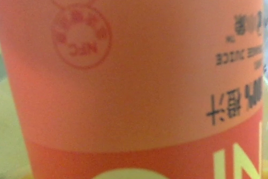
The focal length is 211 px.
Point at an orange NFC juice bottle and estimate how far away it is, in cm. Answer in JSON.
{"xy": [134, 76], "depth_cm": 4.5}
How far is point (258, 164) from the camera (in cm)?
6.0
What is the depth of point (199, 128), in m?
0.049
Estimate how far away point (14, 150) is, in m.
0.199
